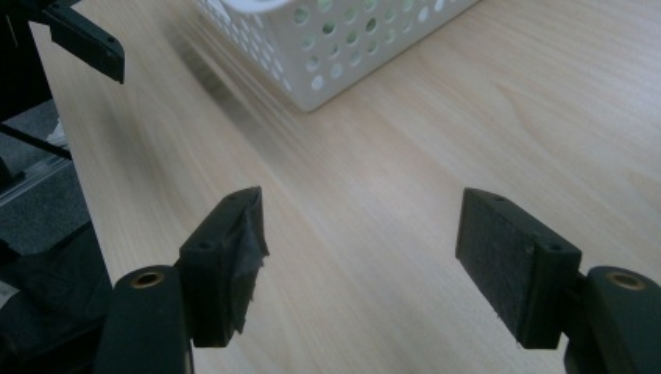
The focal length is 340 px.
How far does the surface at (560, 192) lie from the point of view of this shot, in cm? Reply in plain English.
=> The estimated depth of the surface at (560, 192) from the camera is 17.3 centimetres.
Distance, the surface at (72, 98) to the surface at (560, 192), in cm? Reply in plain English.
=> Straight-line distance, the surface at (72, 98) to the surface at (560, 192): 36.5 centimetres.
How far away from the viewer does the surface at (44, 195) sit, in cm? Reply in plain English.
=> The depth of the surface at (44, 195) is 113.9 centimetres.
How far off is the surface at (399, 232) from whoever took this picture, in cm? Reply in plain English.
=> The surface at (399, 232) has a depth from the camera of 17.8 centimetres.
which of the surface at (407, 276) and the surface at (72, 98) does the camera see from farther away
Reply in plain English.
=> Comparing the surface at (407, 276) with the surface at (72, 98), the object at greater depth is the surface at (72, 98).
